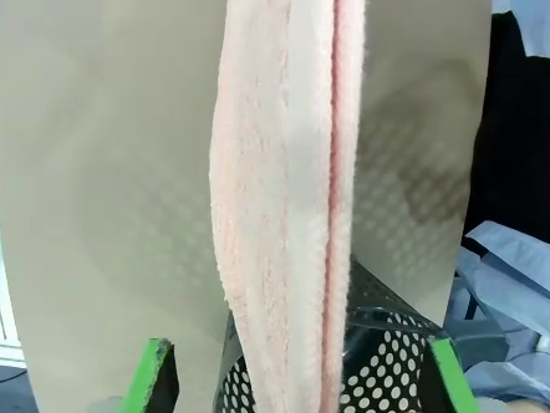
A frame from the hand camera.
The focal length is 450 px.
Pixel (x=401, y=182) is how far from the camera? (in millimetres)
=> 530
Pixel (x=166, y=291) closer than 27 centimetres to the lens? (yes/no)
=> no
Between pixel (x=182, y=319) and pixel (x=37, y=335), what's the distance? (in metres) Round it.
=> 0.20
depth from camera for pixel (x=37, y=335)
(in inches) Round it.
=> 21
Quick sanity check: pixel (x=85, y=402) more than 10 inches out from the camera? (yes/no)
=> yes
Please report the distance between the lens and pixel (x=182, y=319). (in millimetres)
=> 546
